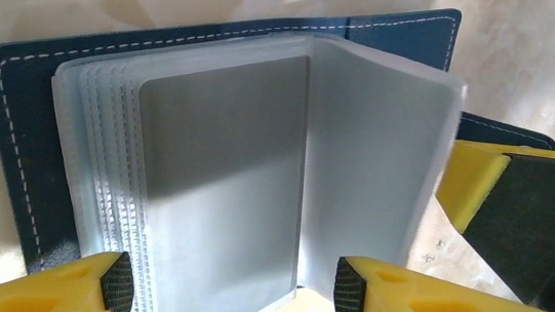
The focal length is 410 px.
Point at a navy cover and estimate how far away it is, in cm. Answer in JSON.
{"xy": [23, 144], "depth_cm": 9.3}
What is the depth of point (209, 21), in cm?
11.2
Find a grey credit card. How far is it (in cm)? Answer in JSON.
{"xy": [223, 185], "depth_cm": 11.3}
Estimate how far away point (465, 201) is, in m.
0.15
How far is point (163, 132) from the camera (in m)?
0.10
